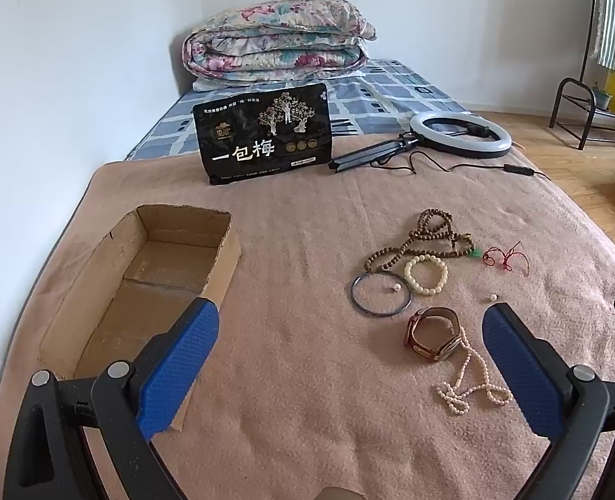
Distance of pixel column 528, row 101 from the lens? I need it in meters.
It's 1.616 m away.
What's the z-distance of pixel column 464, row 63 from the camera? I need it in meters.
About 1.472 m.
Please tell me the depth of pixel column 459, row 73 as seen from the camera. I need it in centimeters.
That's 152.0 cm.
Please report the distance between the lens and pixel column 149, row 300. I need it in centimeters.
Maybe 36.4 cm.
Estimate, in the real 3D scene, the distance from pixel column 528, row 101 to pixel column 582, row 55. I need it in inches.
roughly 25.6 in
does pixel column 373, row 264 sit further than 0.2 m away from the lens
yep
